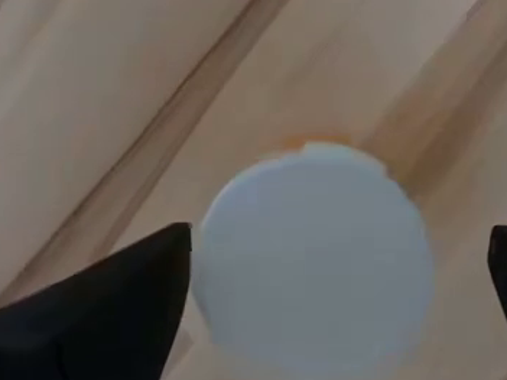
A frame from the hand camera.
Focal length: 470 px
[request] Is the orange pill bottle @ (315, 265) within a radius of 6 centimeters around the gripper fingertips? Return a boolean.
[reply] True
